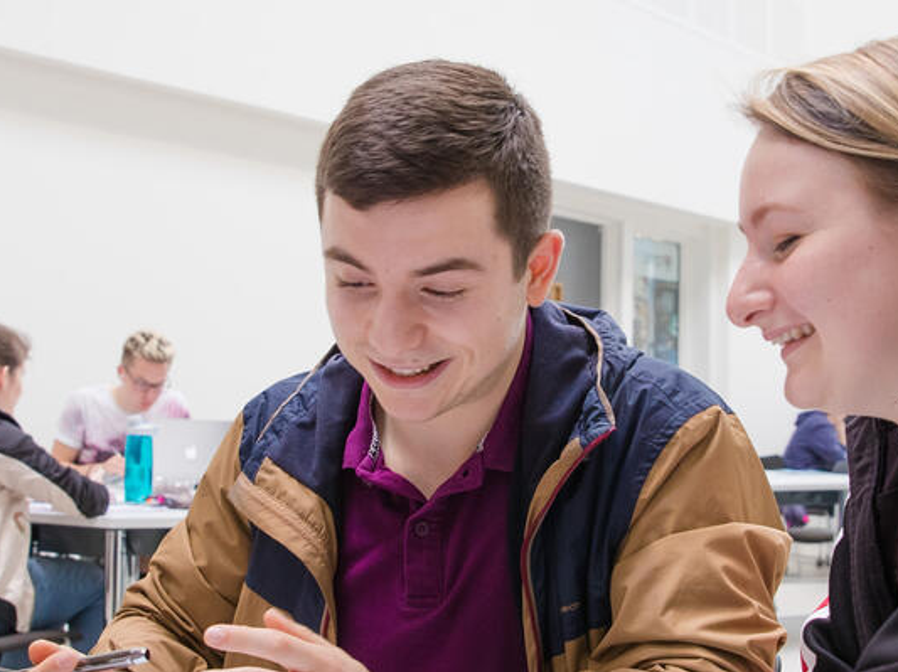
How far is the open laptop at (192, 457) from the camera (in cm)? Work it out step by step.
Endpoints: (223, 419), (176, 506)
Real size ≈ 35.8 cm
Size in the image = √((223 - 176)² + (506 - 419)²) = 99 px
Focal length ≈ 1220 px
Distance = focal length × real size / size in the image = 1220 × 35.8 / 99 = 441.2 cm
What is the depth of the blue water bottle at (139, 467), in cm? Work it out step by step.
Endpoints: (140, 420), (138, 503)
Real size ≈ 29.1 cm
Size in the image = √((140 - 138)² + (503 - 420)²) = 83 px
Distance = focal length × real size / size in the image = 1220 × 29.1 / 83 = 427.7 cm
